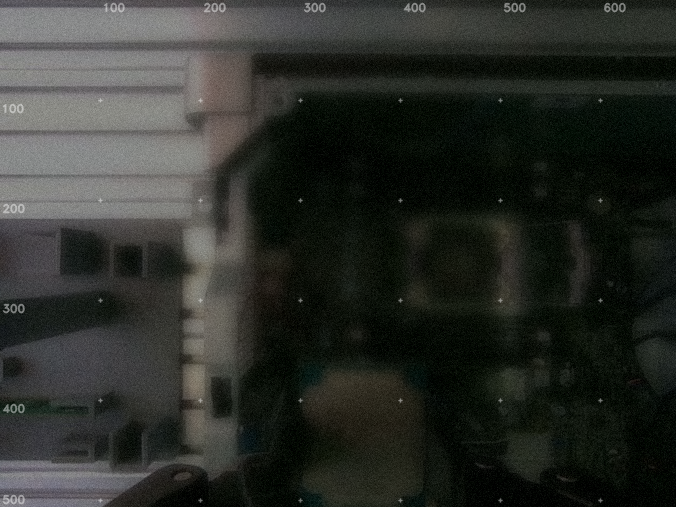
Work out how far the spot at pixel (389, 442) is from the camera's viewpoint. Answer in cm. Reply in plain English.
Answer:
The depth of the spot at pixel (389, 442) is 15 centimetres.
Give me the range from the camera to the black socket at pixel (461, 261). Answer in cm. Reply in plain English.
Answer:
The black socket at pixel (461, 261) has a depth from the camera of 36 centimetres.
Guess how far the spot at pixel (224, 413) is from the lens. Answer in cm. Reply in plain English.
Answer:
Relative to the camera, the spot at pixel (224, 413) sits at a depth of 21 centimetres.
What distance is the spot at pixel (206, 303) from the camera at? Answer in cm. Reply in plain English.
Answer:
The spot at pixel (206, 303) has a depth from the camera of 21 centimetres.
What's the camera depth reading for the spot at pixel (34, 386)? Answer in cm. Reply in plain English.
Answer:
The distance between the lens and the spot at pixel (34, 386) is 37 centimetres.
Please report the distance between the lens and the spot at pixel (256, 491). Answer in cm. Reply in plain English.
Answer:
The camera's distance to the spot at pixel (256, 491) comes out to 10 centimetres.
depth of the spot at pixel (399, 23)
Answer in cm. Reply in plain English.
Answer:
The spot at pixel (399, 23) has a depth from the camera of 38 centimetres.
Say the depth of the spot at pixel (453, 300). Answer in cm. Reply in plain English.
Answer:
In camera coordinates, the spot at pixel (453, 300) has a depth of 36 centimetres.
